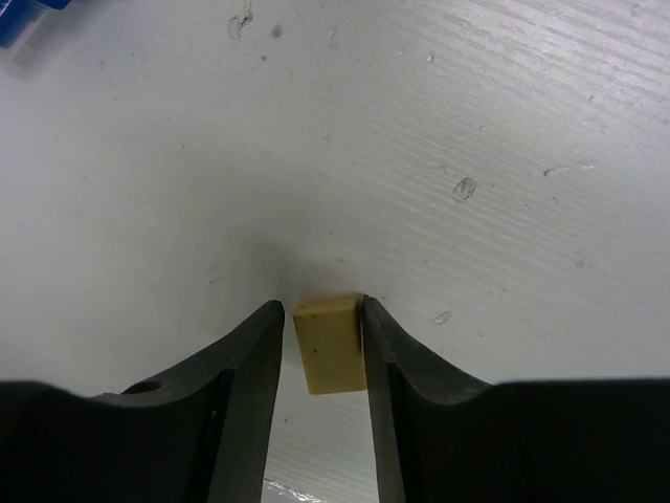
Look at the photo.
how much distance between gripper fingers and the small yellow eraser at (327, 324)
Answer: 8 mm
